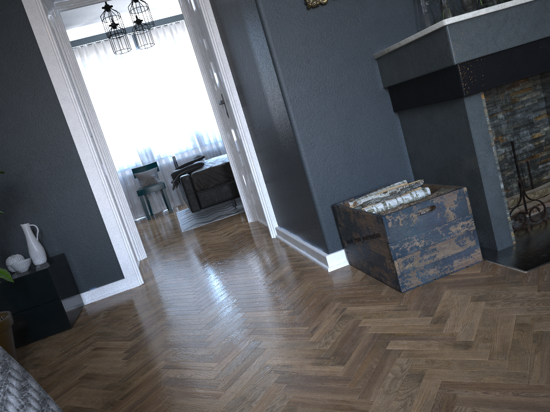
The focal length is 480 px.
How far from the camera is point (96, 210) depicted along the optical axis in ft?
10.6

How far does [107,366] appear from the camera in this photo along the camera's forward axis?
207 cm

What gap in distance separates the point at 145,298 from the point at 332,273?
1258mm

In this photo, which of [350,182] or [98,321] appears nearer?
[350,182]

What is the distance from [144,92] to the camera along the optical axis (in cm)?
749

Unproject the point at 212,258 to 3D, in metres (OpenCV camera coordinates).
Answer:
(-0.46, 0.33, 3.47)

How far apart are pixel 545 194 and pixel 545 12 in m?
0.84

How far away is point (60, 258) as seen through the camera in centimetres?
301

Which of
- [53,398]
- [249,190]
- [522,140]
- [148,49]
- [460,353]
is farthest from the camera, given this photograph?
[148,49]

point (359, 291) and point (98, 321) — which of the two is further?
point (98, 321)

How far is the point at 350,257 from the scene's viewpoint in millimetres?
2370

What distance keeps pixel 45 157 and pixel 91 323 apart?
115 centimetres

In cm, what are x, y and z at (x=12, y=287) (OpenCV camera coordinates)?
(-147, 41, 267)

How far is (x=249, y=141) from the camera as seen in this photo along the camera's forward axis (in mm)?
3385

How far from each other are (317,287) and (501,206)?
88 cm

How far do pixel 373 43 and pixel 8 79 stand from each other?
2.28 m

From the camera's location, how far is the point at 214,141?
7818mm

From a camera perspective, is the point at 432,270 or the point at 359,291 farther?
the point at 359,291

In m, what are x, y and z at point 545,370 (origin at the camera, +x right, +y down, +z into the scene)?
(0.68, 0.39, 1.19)

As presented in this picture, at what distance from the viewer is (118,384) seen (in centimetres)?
185

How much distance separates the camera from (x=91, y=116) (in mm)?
4010

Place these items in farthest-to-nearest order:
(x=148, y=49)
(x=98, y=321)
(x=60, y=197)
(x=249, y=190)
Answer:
(x=148, y=49) > (x=249, y=190) > (x=60, y=197) > (x=98, y=321)

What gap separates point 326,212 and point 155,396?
47.1 inches
